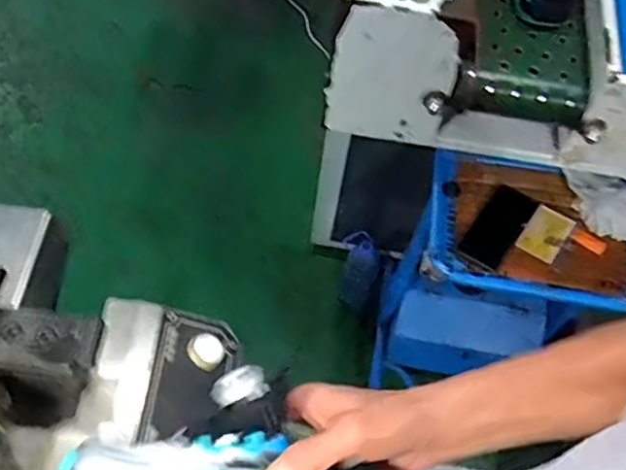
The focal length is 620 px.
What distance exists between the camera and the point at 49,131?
1.87 m

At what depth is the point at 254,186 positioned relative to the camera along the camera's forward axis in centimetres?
197.9

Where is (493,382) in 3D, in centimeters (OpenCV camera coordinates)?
(12.4, 10.1, 42.7)

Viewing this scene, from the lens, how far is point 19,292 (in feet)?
1.84

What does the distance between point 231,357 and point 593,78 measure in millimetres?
525

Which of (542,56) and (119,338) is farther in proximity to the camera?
(542,56)

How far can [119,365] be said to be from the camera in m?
0.65

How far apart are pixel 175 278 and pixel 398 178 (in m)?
0.61

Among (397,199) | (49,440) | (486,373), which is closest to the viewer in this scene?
(486,373)

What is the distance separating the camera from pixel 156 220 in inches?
68.20

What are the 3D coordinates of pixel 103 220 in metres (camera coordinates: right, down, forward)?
(-0.564, -0.038, 1.648)

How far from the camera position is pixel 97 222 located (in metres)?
1.65

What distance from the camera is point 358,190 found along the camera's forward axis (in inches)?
56.63

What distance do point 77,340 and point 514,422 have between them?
0.36 meters

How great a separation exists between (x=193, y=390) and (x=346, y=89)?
403 millimetres

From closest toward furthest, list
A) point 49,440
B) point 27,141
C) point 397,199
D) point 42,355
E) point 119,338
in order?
point 42,355 → point 49,440 → point 119,338 → point 397,199 → point 27,141

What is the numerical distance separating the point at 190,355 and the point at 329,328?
88.3 cm

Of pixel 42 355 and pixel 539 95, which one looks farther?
pixel 539 95

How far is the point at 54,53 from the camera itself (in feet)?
6.35

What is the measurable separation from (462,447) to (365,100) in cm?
48.1

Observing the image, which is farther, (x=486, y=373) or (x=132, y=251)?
(x=132, y=251)

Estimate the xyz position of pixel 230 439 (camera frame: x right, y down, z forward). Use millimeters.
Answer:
(-51, 128, 380)

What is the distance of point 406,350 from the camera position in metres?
1.40
